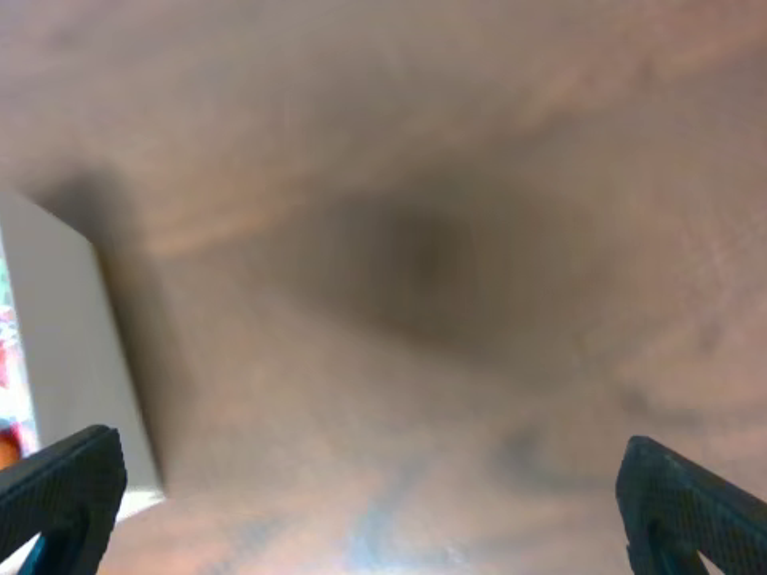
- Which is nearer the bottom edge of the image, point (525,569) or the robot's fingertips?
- point (525,569)
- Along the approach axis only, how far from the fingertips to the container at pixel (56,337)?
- 15.9 cm
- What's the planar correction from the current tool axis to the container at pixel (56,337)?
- left 16.0 cm, down 6.5 cm
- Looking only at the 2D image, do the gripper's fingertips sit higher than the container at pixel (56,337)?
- no
